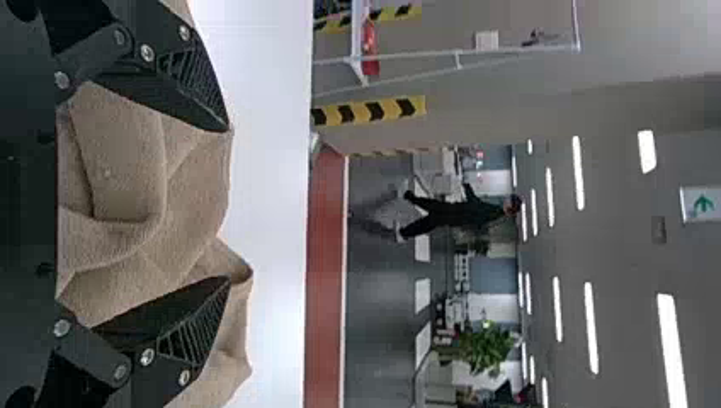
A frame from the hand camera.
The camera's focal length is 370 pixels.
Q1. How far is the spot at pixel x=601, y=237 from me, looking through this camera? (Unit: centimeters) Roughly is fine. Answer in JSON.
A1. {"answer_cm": 506}

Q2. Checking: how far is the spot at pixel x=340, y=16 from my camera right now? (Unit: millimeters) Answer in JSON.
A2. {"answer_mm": 2424}

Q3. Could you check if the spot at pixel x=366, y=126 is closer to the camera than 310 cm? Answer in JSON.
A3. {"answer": true}

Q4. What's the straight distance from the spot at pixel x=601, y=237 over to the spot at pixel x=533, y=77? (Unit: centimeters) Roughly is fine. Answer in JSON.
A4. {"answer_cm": 402}

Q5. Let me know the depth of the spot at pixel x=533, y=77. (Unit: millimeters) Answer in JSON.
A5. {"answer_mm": 1994}

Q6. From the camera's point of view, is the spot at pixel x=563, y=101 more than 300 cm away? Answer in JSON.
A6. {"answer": false}

